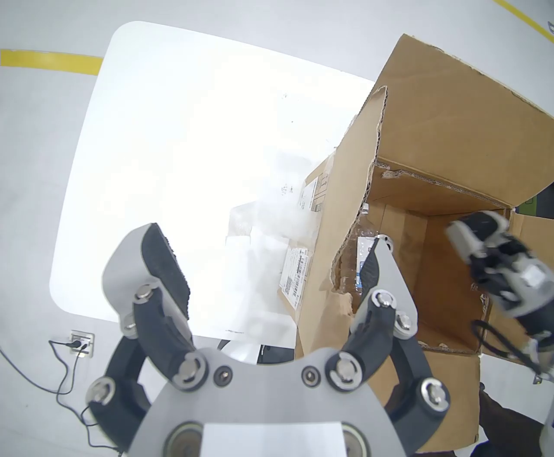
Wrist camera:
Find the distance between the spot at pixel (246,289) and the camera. 40.6 centimetres
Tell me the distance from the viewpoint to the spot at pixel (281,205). 41.5 centimetres
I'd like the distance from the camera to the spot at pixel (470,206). 32.4 centimetres
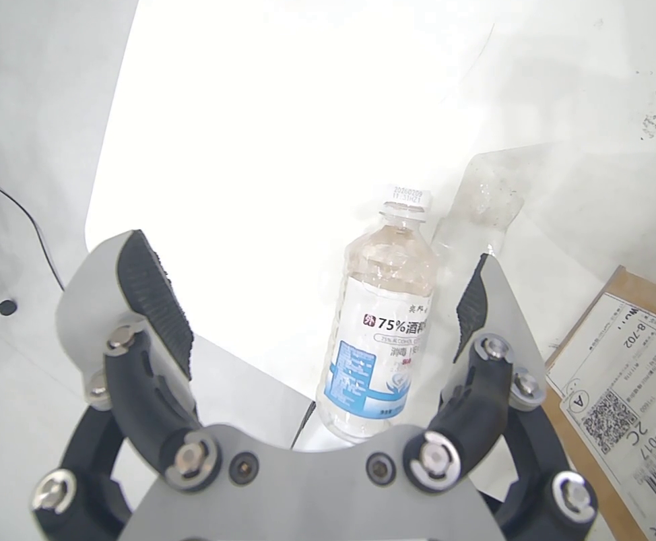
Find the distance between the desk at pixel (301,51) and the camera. 22.8 centimetres
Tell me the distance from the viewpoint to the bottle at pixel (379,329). 20.8 centimetres
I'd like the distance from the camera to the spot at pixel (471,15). 19.9 centimetres
